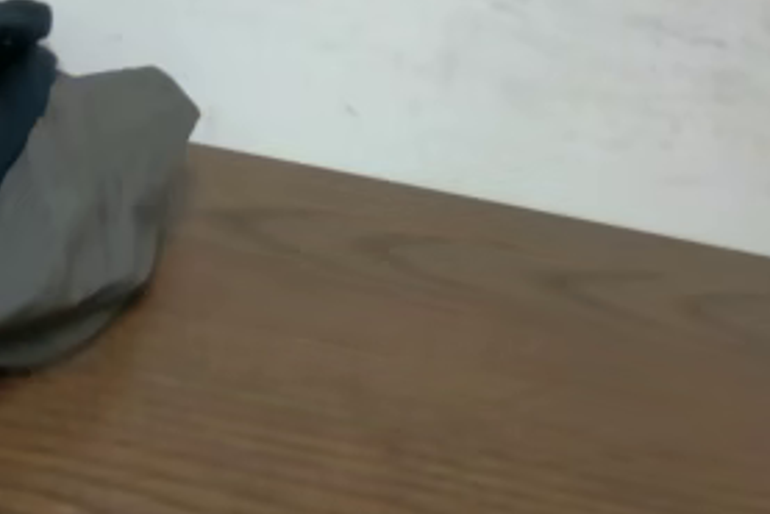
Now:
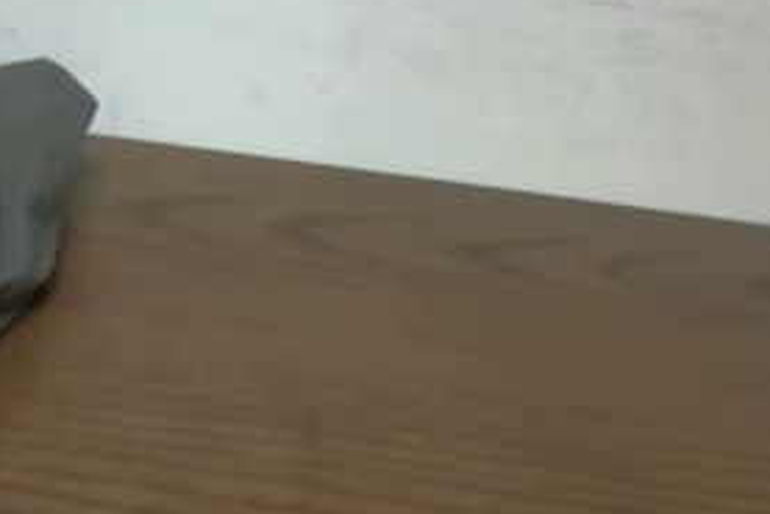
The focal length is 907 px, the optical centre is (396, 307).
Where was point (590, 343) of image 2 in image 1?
[671, 381]
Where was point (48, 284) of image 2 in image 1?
[145, 287]
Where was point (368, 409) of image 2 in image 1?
[450, 432]
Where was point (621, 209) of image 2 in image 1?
[703, 247]
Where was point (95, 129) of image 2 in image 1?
[194, 137]
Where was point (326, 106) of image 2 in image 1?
[416, 128]
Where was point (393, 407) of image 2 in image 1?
[474, 431]
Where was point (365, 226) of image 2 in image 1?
[449, 248]
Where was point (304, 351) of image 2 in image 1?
[388, 369]
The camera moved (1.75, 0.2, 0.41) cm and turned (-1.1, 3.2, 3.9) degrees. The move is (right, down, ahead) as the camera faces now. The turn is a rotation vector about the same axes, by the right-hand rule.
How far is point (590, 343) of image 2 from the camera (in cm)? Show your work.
Match in image 1: (671, 381)
Lens distortion: small
With the camera's turn undone = (671, 381) rotated by (1.1, -3.2, -3.9) degrees = (620, 346)
Shift in x = 620 - 590 = 30 px
Pixels from centre = 620 - 396 = 224 px
Depth = (focal length * move right - pixels from centre * move ahead) / shift = (907 * 1.75 - 224 * 0.41) / 30 = (1587.25 - 91.84) / 30 = 1495.41 / 30 = 49.8 cm
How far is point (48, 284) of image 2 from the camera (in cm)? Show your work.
Match in image 1: (145, 287)
Lens distortion: small
With the camera's turn undone = (145, 287) rotated by (1.1, -3.2, -3.9) degrees = (88, 288)
Shift in x = 88 - 48 = 40 px
Pixels from centre = 88 - 396 = -308 px
Depth = (focal length * move right - pixels from centre * move ahead) / shift = (907 * 1.75 - (-308) * 0.41) / 40 = (1587.25 - (-126.28)) / 40 = 1713.53 / 40 = 42.8 cm
